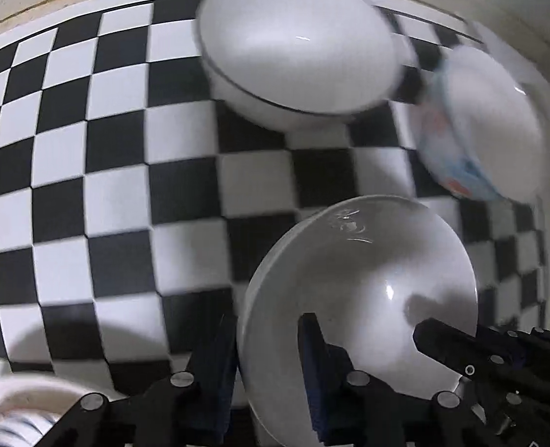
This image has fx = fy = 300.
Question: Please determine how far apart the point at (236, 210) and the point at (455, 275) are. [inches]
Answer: 5.3 in

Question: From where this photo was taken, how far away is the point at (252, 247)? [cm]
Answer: 18.7 cm

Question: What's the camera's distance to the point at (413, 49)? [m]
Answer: 0.239 m

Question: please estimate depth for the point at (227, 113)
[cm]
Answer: 19.3 cm

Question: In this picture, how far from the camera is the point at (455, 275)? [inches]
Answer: 5.2 in

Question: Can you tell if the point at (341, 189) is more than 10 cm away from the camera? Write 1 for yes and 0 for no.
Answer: 1

